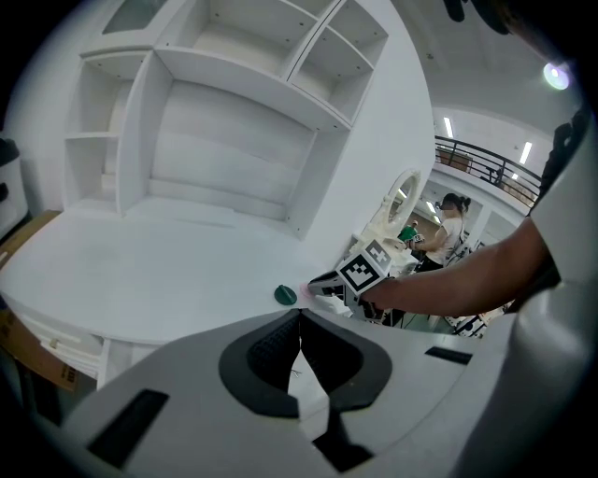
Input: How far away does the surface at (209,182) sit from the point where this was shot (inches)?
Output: 21.5 inches
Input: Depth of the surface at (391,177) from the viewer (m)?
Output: 1.055 meters
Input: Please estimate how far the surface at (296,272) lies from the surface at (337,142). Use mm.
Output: 527 millimeters
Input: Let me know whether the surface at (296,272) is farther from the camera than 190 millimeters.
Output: Yes
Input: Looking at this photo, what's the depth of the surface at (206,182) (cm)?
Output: 53.9 centimeters
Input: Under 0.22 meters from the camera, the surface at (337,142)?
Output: No
